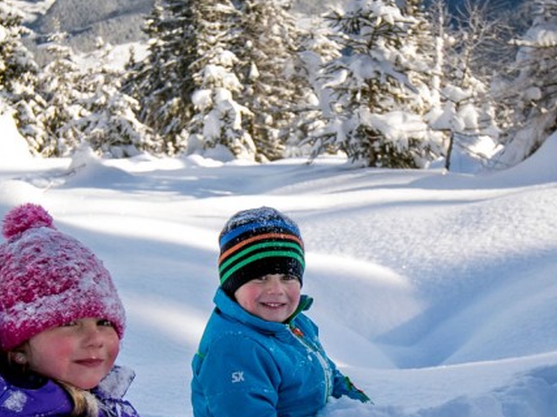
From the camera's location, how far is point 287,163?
20287 mm

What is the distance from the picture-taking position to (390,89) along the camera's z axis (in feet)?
62.3

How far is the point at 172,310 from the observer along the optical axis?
19.0 ft

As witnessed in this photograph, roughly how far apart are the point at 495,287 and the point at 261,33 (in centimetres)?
2452

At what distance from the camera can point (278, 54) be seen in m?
31.6

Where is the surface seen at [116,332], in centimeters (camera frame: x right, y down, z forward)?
(-46, 35, 230)

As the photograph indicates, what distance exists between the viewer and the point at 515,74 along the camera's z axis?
16.9 metres

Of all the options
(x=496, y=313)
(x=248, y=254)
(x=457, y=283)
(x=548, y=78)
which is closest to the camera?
(x=248, y=254)

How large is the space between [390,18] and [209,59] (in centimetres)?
978

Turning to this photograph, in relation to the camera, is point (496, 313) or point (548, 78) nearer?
point (496, 313)

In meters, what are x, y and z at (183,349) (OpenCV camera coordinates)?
(-0.60, 0.89, 5.13)

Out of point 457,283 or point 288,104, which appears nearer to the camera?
point 457,283

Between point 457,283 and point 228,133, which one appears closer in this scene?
point 457,283

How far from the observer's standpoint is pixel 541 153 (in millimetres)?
12328

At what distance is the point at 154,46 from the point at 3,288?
95.2 ft

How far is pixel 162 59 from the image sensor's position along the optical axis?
29.6m

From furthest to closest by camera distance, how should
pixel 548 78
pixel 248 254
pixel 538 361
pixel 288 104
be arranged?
pixel 288 104, pixel 548 78, pixel 538 361, pixel 248 254

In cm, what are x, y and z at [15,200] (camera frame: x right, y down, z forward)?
(-263, -10, 813)

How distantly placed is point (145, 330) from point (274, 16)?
27.8 metres

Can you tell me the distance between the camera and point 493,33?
23124mm

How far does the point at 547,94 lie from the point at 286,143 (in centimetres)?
1915

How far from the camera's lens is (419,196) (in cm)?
1142

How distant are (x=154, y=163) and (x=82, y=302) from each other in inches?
702
